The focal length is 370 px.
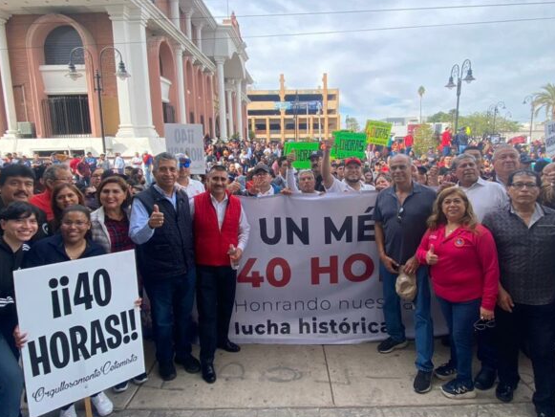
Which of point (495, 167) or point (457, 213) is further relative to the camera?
point (495, 167)

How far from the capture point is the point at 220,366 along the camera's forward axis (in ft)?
12.4

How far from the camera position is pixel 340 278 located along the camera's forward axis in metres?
4.15

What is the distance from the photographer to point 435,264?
3.07 metres

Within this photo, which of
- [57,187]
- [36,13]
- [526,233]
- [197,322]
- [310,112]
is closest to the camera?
[526,233]

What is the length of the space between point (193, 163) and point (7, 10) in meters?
23.2

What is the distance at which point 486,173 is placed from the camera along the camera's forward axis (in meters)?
7.16

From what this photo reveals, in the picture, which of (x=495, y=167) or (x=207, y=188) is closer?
(x=207, y=188)

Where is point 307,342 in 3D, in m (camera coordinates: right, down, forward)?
(0.34, 1.47, 4.11)

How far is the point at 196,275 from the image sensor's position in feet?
12.1

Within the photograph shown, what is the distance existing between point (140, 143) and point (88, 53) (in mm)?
6121

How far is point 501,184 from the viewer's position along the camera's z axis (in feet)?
13.1

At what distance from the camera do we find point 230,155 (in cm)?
2253

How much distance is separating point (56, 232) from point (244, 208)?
1773 mm

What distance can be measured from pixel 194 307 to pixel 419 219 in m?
2.63

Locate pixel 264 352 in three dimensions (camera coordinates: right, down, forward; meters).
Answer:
(-0.13, 1.53, 4.01)

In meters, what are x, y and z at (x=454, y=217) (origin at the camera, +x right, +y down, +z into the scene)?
(1.45, 0.07, 2.95)

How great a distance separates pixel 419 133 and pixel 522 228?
26.0 meters

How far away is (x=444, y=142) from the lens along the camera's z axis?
47.4ft

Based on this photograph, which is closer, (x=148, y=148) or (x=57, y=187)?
(x=57, y=187)

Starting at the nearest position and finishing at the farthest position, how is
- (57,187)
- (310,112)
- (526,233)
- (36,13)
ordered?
(526,233)
(57,187)
(36,13)
(310,112)

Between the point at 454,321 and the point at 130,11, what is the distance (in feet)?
78.8

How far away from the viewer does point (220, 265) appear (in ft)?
11.9
